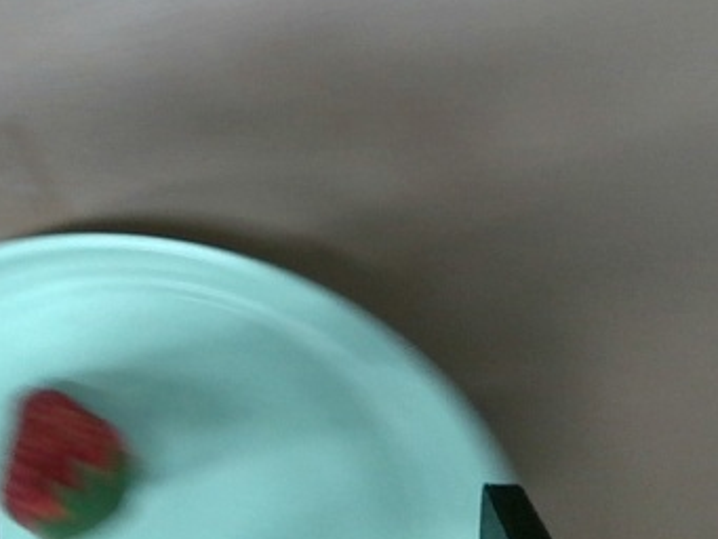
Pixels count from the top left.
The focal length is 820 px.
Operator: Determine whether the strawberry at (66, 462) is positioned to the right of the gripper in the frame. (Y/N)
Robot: N
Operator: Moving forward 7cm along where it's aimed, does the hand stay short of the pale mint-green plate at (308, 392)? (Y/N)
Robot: N
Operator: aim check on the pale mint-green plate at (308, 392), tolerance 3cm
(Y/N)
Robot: Y
